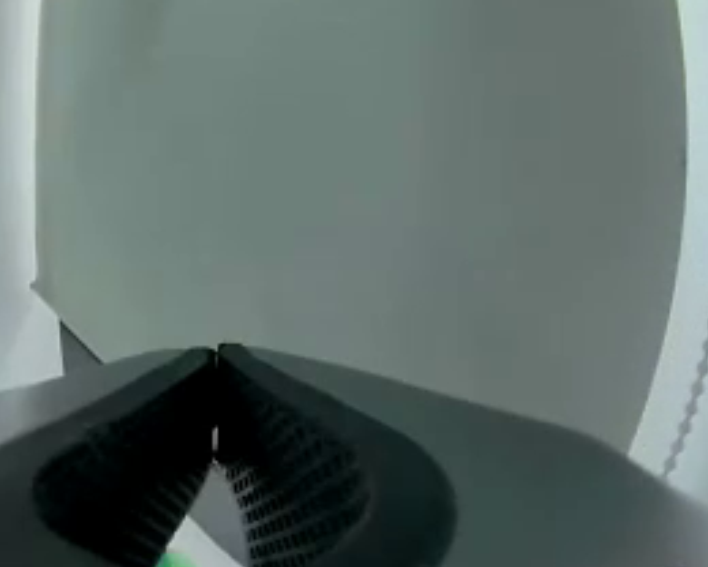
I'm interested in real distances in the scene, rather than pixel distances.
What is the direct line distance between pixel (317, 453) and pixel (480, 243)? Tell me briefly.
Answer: Going straight from pixel (317, 453) to pixel (480, 243) covers 14.5 cm.
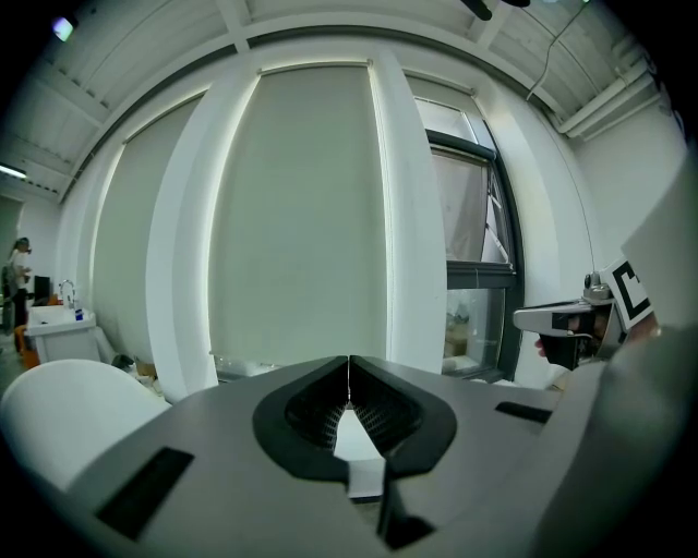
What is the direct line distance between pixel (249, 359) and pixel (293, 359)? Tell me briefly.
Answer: Going straight from pixel (249, 359) to pixel (293, 359) covers 21.1 cm.
